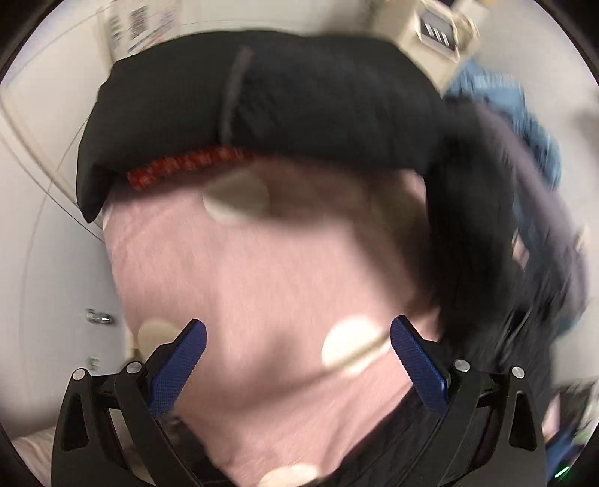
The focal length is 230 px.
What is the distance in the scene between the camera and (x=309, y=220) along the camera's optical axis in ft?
0.81

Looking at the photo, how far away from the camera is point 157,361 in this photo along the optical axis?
0.229ft

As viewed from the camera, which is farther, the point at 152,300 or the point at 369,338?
the point at 369,338

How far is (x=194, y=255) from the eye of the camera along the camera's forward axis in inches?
8.05

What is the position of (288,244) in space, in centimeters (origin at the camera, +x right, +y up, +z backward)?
(-1.1, 0.6, -23.3)

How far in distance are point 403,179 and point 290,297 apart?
23.5 centimetres

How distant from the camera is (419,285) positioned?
0.25 meters

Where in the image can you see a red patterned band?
(187, 165)

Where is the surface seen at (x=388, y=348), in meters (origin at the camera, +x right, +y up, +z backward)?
(0.097, -0.105, -0.220)

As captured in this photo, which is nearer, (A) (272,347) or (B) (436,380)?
(B) (436,380)

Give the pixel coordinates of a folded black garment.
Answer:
[262, 107]

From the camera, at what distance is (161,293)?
186 mm

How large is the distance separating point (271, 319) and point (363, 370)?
0.11m

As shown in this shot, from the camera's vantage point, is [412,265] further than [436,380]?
Yes

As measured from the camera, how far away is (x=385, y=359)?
0.22 metres

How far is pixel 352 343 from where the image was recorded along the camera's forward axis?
0.22 metres

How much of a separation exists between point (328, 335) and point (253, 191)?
0.17 metres

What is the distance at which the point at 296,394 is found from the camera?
0.615 feet

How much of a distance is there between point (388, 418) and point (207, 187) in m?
0.33

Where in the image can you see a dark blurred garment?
[482, 239]
